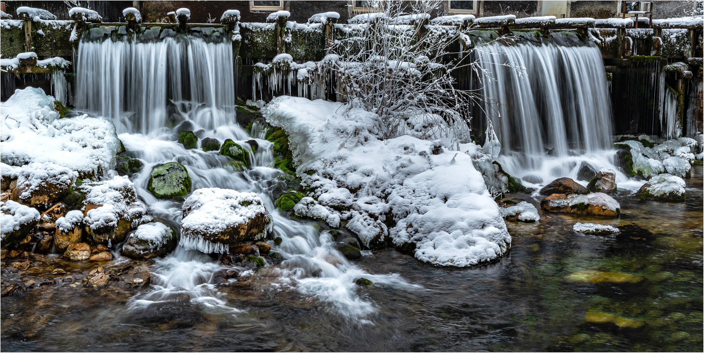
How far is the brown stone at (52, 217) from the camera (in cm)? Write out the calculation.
Edge pixels: (62, 202), (43, 228)
Real size ~ 35.6 cm
Apparent size = sqrt((62 - 43)**2 + (228 - 202)**2) = 32 px
Focal length ~ 520 px
Depth = focal length * real size / apparent size = 520 * 35.6 / 32 = 578.5 cm
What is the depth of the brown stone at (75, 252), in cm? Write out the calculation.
Edge pixels: (64, 253), (90, 250)
Real size ~ 27.6 cm
Apparent size = sqrt((90 - 64)**2 + (253 - 250)**2) = 26 px
Depth = focal length * real size / apparent size = 520 * 27.6 / 26 = 552.0 cm
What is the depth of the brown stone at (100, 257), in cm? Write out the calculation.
Edge pixels: (88, 259), (113, 257)
Real size ~ 25.4 cm
Apparent size = sqrt((113 - 88)**2 + (259 - 257)**2) = 25 px
Depth = focal length * real size / apparent size = 520 * 25.4 / 25 = 528.3 cm
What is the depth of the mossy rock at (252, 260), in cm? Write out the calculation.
Edge pixels: (243, 259), (264, 264)
Real size ~ 23.2 cm
Apparent size = sqrt((264 - 243)**2 + (264 - 259)**2) = 22 px
Depth = focal length * real size / apparent size = 520 * 23.2 / 22 = 548.4 cm
